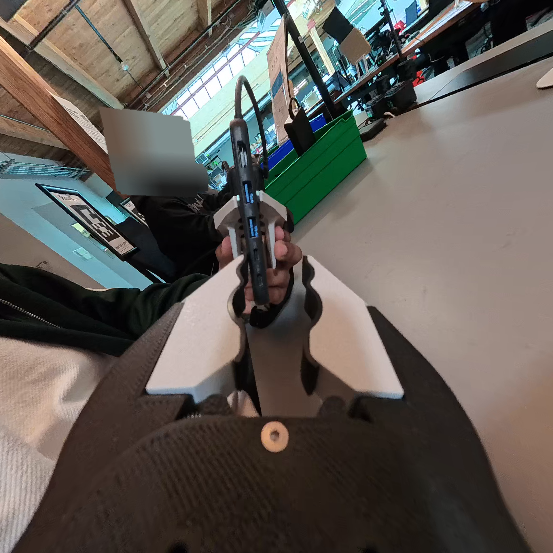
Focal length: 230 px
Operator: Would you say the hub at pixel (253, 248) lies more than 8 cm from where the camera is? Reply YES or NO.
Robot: YES
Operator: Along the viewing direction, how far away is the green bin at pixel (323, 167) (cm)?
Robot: About 48.7 cm
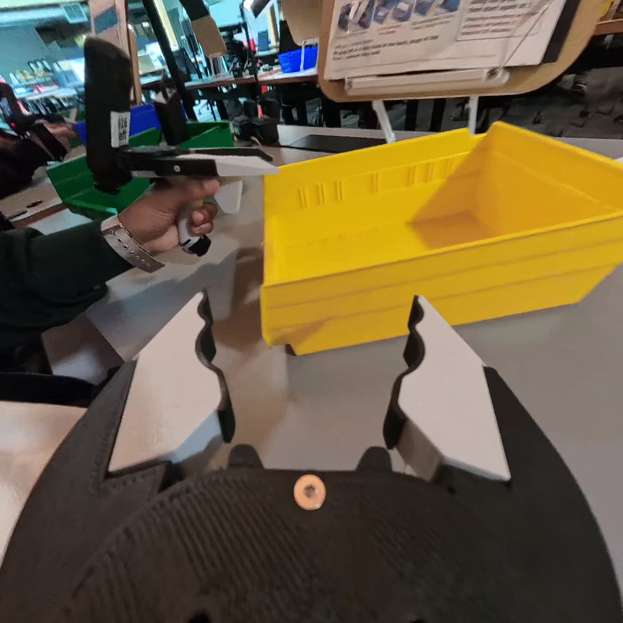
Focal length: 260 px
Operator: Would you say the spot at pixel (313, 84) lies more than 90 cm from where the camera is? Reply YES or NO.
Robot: YES
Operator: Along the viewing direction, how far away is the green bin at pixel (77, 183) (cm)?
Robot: About 50.7 cm
